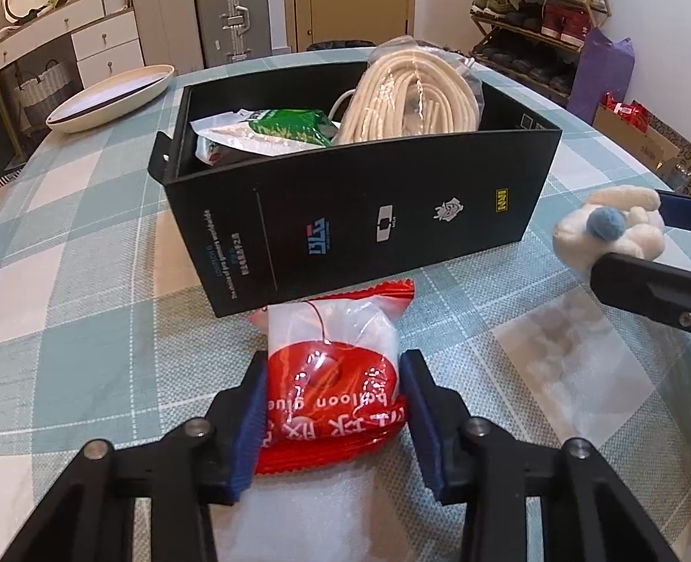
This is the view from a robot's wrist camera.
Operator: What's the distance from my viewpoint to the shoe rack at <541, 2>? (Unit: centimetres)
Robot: approximately 101.6 cm
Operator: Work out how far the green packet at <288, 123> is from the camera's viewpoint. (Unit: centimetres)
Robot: approximately 14.4 cm
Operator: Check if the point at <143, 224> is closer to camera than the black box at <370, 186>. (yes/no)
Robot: no
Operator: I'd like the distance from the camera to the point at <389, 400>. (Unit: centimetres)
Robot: approximately 10.4 cm
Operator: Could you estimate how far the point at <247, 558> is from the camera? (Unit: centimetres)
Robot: approximately 9.0 cm
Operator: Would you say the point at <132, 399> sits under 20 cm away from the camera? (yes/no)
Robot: yes
